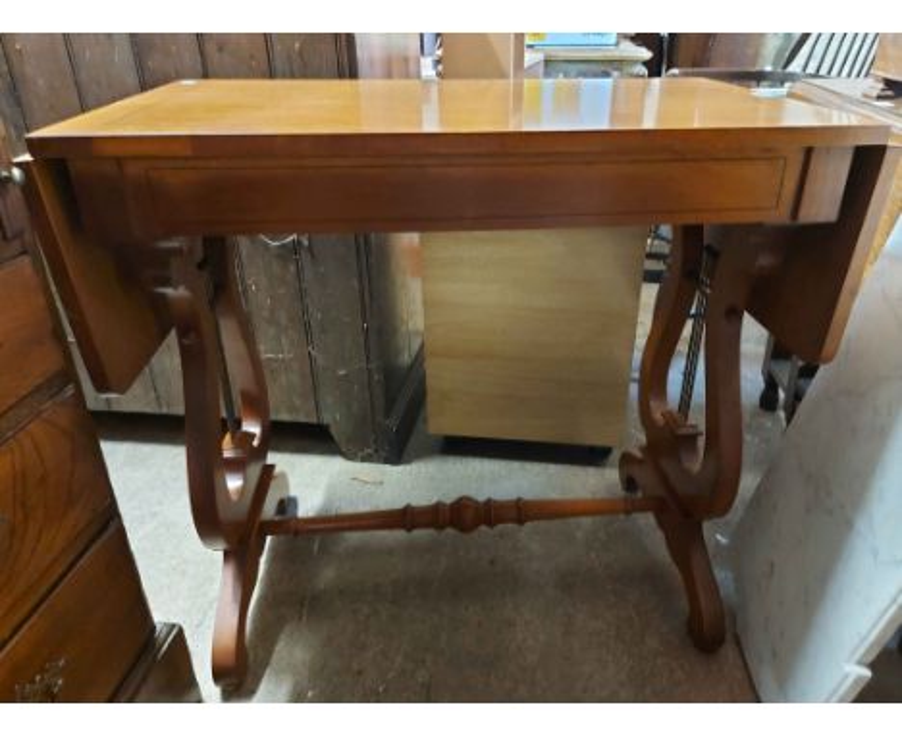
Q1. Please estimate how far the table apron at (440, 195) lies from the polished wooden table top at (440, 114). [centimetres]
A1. 11.5

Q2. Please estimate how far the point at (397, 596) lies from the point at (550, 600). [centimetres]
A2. 22.7

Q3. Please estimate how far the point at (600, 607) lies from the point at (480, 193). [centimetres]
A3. 70.6

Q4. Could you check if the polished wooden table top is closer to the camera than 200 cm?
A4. Yes.

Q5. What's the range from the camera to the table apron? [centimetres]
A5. 92.2

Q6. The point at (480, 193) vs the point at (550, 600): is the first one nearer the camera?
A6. Yes.

